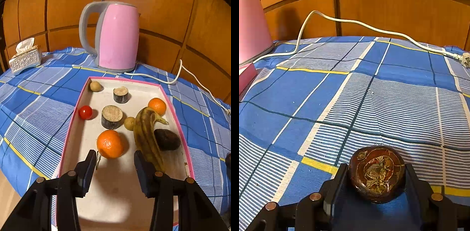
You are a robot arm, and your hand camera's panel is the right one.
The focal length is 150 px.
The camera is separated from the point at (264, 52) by 0.37 meters.
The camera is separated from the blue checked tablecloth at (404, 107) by 0.17 meters.
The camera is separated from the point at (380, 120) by 0.16 meters.
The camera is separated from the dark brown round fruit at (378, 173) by 0.10 meters.
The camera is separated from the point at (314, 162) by 0.13 meters.
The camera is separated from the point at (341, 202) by 0.08 meters.
